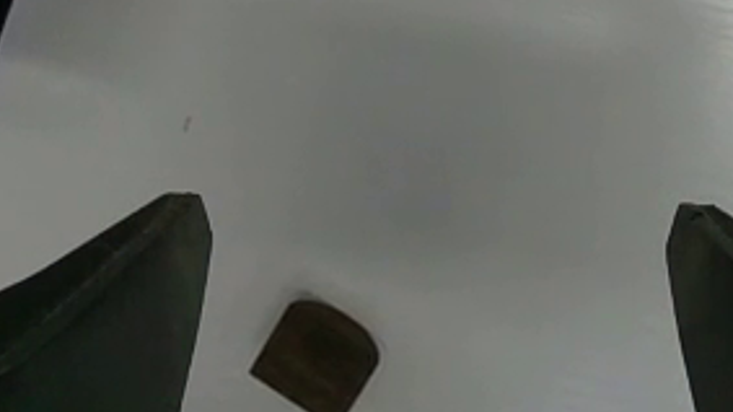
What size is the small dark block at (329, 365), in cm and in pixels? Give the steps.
True size ≈ 3.4 cm
Edges: (275, 332), (363, 386)
Size in the image = √((363 − 275)² + (386 − 332)²) = 103 px
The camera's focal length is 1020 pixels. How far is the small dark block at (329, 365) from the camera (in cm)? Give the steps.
Distance from the camera = focal length × true size / size in the image = 1020 × 3.4 / 103 = 33.7 cm
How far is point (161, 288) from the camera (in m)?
0.126
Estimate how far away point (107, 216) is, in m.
0.363
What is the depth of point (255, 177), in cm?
35.1
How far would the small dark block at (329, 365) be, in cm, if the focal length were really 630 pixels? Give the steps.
Distance from the camera = focal length × true size / size in the image = 630 × 3.4 / 103 = 20.8 cm
